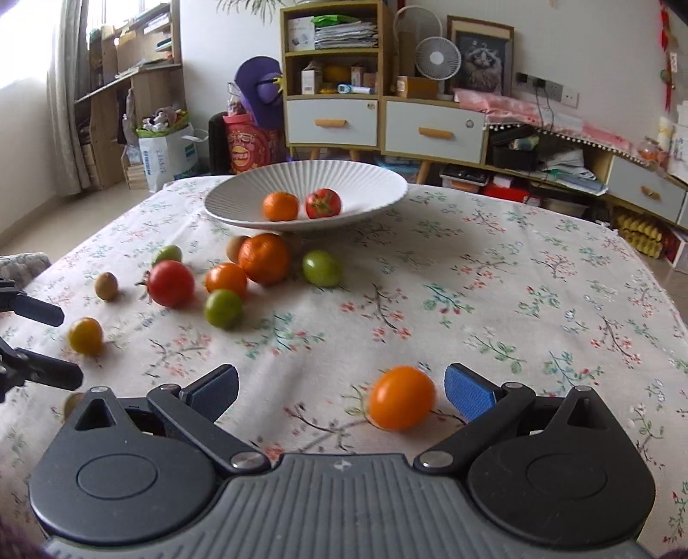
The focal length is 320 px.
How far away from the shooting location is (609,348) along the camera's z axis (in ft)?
0.579

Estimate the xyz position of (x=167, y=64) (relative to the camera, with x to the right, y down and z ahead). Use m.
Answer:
(-0.944, -1.239, 1.217)

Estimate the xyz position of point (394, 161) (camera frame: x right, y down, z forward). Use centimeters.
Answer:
(20.9, -51.0, 116.6)

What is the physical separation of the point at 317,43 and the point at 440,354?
3.886ft

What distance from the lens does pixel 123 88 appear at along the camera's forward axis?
1330 millimetres

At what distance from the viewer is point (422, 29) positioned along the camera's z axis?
3.019ft

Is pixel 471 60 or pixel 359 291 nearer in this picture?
pixel 359 291

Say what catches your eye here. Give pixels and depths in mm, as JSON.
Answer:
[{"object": "small orange tomato", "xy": [402, 403], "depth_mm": 142}, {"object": "white ribbed plate", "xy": [241, 202], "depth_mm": 322}]

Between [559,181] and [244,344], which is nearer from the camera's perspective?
[244,344]

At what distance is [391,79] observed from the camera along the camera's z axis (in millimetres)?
991

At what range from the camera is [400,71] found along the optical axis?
98.8 cm

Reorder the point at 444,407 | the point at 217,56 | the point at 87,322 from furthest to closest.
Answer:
1. the point at 217,56
2. the point at 87,322
3. the point at 444,407

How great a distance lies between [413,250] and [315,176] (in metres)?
0.169

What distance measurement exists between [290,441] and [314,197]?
8.52 inches

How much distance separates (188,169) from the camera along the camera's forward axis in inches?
57.42

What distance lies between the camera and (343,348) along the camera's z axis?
19.7 centimetres

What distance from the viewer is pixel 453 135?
980 mm

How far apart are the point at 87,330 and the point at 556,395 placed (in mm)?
323
